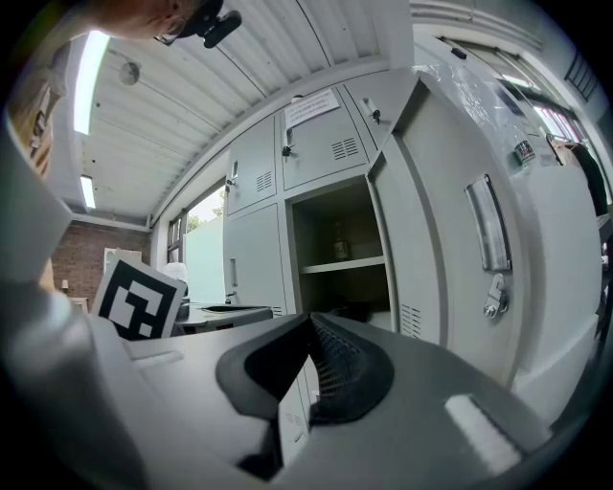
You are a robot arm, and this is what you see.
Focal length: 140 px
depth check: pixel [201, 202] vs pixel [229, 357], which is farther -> Pixel [201, 202].
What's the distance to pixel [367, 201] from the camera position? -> Around 511 millimeters.
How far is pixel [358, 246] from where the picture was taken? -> Around 681 millimeters.
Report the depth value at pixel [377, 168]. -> Around 278 millimeters.
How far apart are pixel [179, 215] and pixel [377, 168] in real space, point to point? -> Around 3842 millimeters.
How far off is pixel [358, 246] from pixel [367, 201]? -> Around 244 millimeters.
